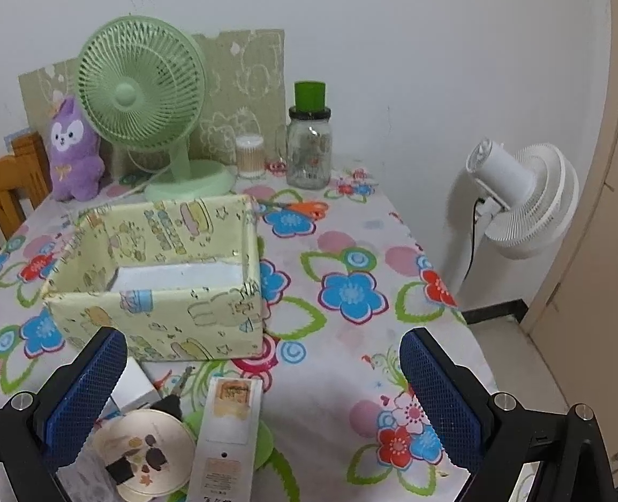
Work out how far the long white carton at (224, 448) is from the camera's viewpoint. (Unit: inches) Answer in a sentence.
I'd say 8.0 inches.

Depth check: is the surface at (131, 269) in front of the surface at (330, 367) from the camera's point of view? Reply YES or NO.
NO

What's the camera's distance to the surface at (133, 342) in inches? Tell me briefly.
Approximately 10.2 inches.

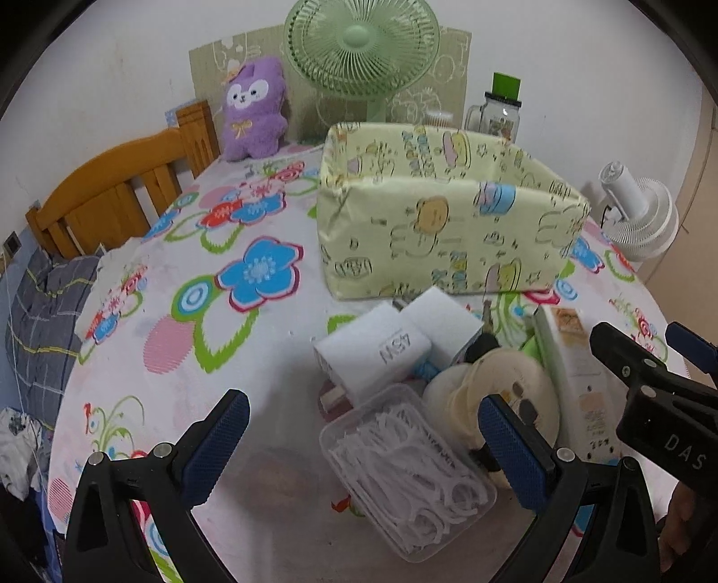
Work out how far the surface at (295, 258) is from the camera's viewpoint. (Unit: inches) Answer in a sentence.
I'd say 9.7 inches.

Depth check: is the surface at (337, 444) in front of the surface at (175, 253) from the camera's point of view? Reply YES or NO.
YES

What's the camera's distance to the surface at (533, 381) in inches? Tell me briefly.
Approximately 5.4 inches.

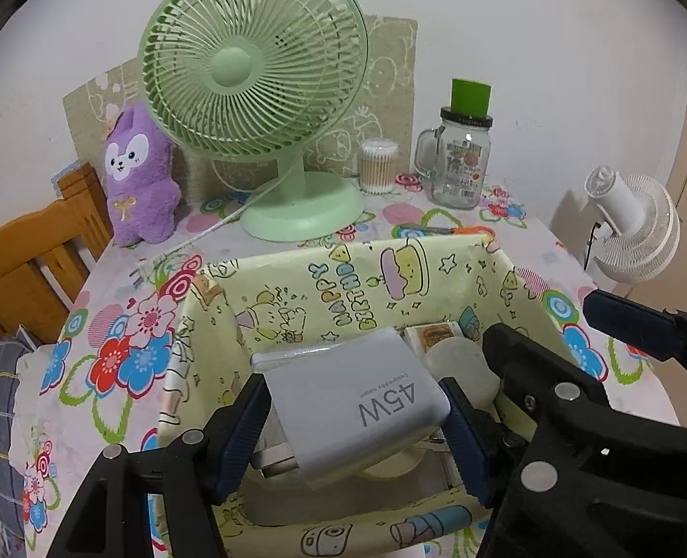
Work out how far the surface at (296, 533) is from the camera's viewpoint. (Unit: inches) Answer in a sentence.
I'd say 2.8 inches.

Depth check: is the yellow cartoon-print box at (348, 283) in front of the surface at (377, 189) from the camera's point of view? Reply YES or NO.
YES

What's the camera's distance to the surface at (112, 170) in inches? Tell me briefly.
Approximately 12.3 inches.

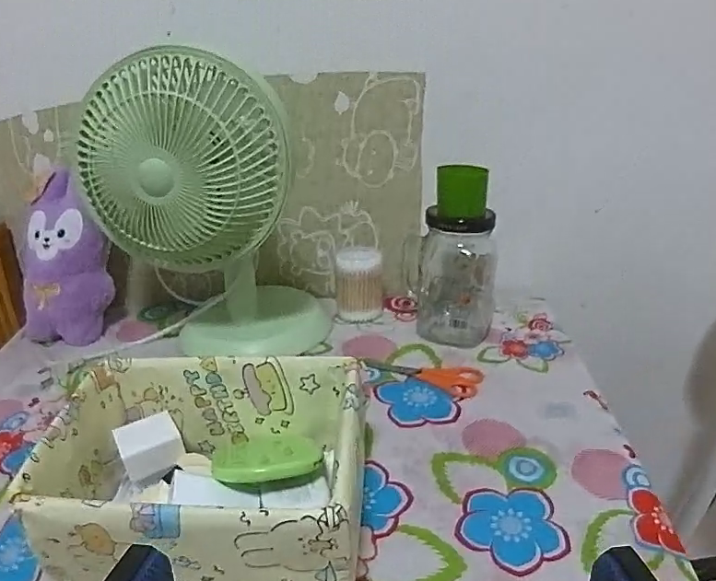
Work out how far the box at (200, 522) is from the camera's viewpoint. (Unit: inches) Answer in a sentence.
I'd say 9.9 inches.

Depth check: is the surface at (715, 579) in front of the surface at (608, 48) from the camera's point of view? Reply YES or NO.
NO

What's the camera's distance to the surface at (161, 194) in inches? Tell me briefly.
Approximately 18.3 inches.

